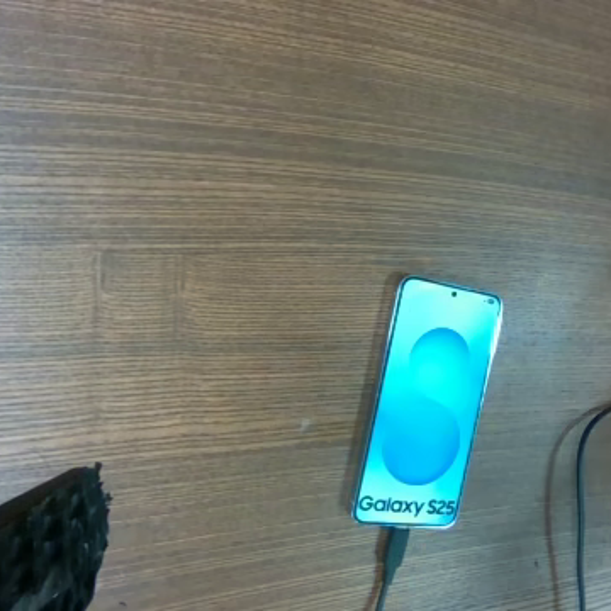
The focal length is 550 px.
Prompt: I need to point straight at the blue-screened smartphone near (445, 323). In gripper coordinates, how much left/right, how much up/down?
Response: Right 0.043 m / down 0.079 m.

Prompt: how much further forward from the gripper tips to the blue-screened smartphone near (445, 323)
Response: Approx. 0.216 m.

